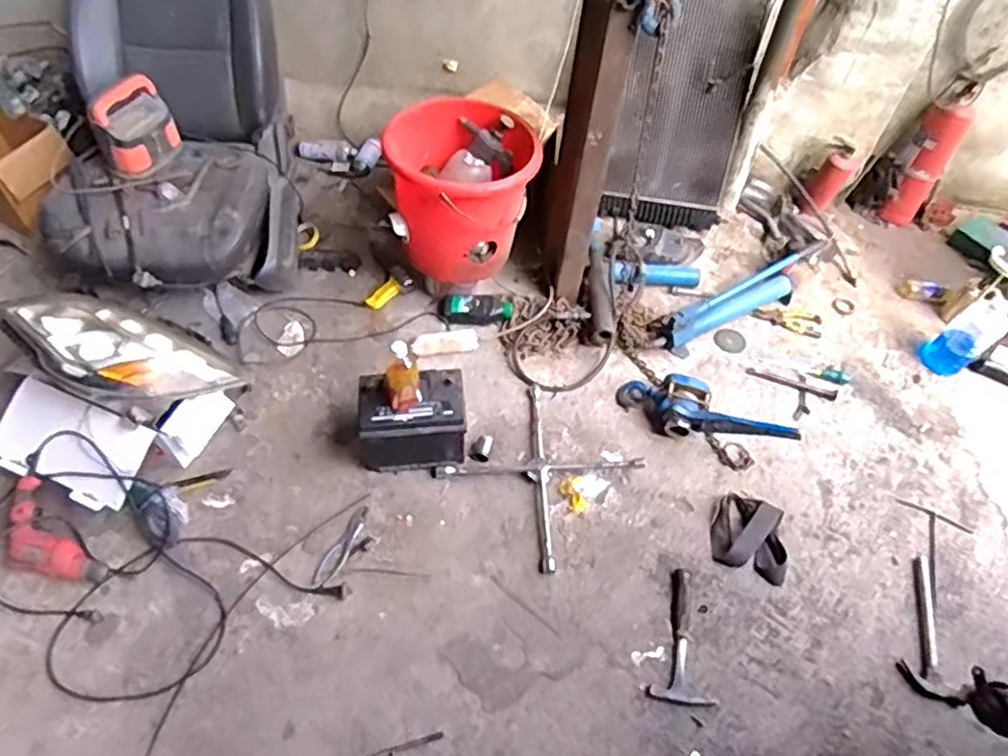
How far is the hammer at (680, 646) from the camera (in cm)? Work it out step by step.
Edges: (674, 569), (705, 707)
Actual size parallel to the image plane ~ 30.5 cm
Size in the image = sqrt((705 - 674)**2 + (707 - 569)**2) = 141 px
Focal length ~ 680 px
Distance from the camera = focal length * actual size / size in the image = 680 * 30.5 / 141 = 147.1 cm
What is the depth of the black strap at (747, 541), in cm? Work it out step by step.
Edges: (765, 501), (765, 581)
Actual size parallel to the image plane ~ 19.0 cm
Size in the image = 581 - 501 = 80 px
Distance from the camera = focal length * actual size / size in the image = 680 * 19.0 / 80 = 161.5 cm
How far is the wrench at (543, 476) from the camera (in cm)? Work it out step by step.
Edges: (433, 467), (552, 574)
Actual size parallel to the image plane ~ 39.6 cm
Size in the image = sqrt((552 - 433)**2 + (574 - 467)**2) = 160 px
Distance from the camera = focal length * actual size / size in the image = 680 * 39.6 / 160 = 168.3 cm
